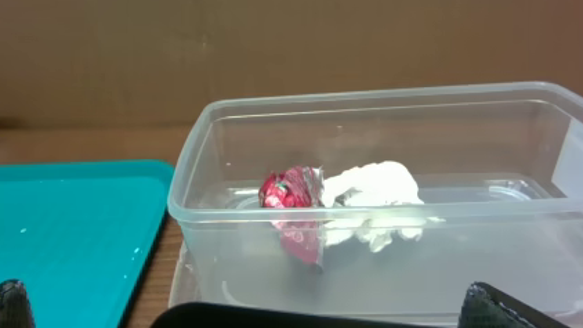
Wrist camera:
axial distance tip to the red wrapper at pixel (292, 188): 27.1 centimeters.
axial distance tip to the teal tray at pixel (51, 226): 29.6 centimeters.
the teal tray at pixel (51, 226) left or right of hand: Left.
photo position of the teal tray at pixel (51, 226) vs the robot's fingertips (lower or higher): Higher.
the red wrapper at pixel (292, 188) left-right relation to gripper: Right.
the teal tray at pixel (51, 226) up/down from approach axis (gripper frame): Down 19.1 centimeters.
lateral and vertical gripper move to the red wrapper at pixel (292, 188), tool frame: Right 4.1 centimeters, down 13.1 centimeters.
